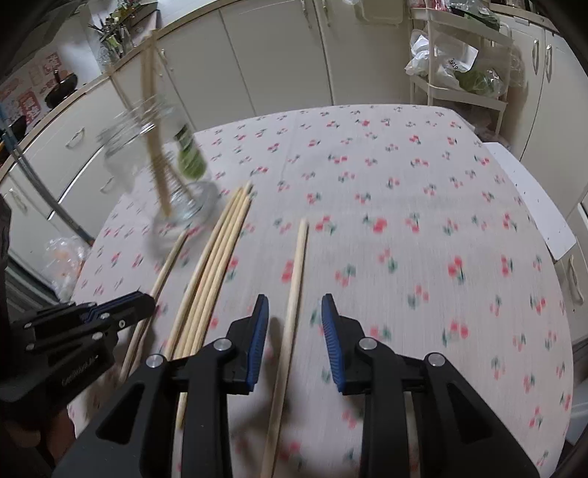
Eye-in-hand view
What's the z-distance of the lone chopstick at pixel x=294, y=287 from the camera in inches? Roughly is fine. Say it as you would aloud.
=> six inches
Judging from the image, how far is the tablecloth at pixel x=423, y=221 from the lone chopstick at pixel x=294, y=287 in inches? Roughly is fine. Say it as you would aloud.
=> four inches
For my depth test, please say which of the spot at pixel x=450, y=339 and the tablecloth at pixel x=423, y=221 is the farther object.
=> the tablecloth at pixel x=423, y=221
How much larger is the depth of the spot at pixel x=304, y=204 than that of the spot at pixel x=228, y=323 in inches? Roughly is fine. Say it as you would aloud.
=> two inches
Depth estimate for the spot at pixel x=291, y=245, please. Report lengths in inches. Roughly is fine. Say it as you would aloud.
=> six inches
